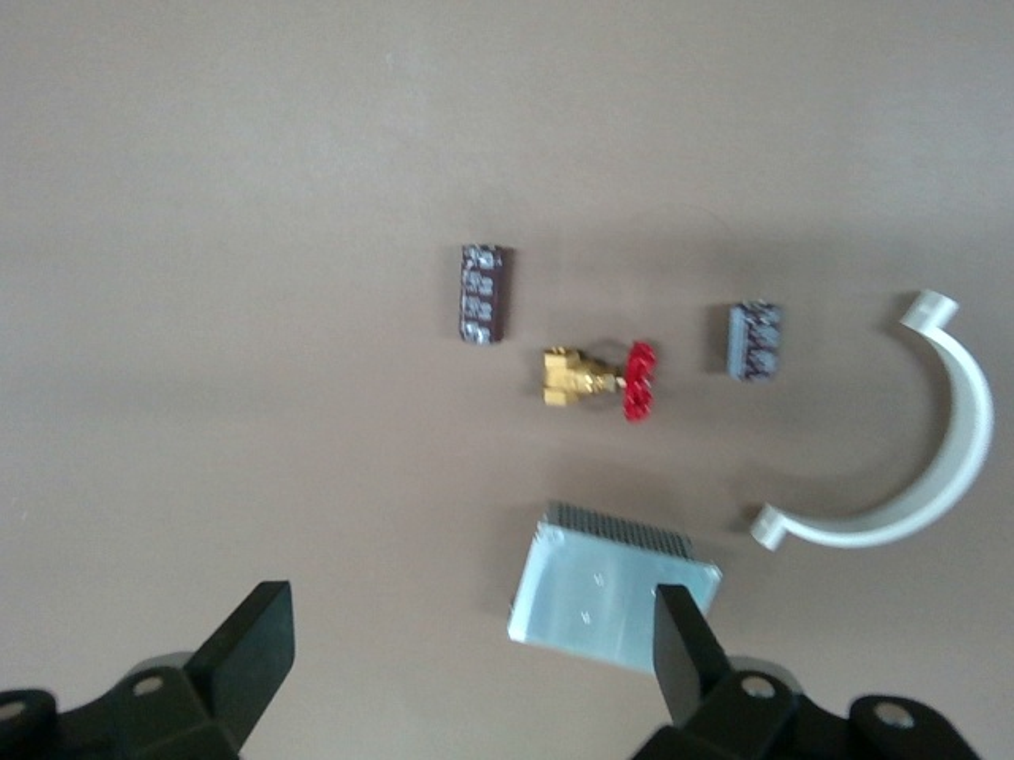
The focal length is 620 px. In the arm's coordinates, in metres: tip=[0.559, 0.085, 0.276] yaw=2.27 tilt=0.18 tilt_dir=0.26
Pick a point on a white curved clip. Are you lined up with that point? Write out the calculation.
White curved clip: at (945, 482)
Going straight down, the gripper lands at: (527, 377)
Gap right in the picture ≈ 0.281 m
Gap up in the picture ≈ -0.068 m
Picture right, in the arm's axes = (cos(yaw), sin(yaw)) = (cos(2.27), sin(2.27)) = (-0.644, 0.765)
Picture up, in the arm's axes = (-sin(yaw), cos(yaw)) = (-0.765, -0.644)
Move = gap right × picture right + gap up × picture up = 0.281 × (-0.644, 0.765) + (-0.068) × (-0.765, -0.644) = (-0.129, 0.259) m
New position = tip + move = (0.559, 0.085) + (-0.129, 0.259) = (0.430, 0.344) m
Length of the move = √((-0.129)² + 0.259²) = 0.289 m
Lined up (within 0.02 m)? 0.289 ≥ 0.02, so no
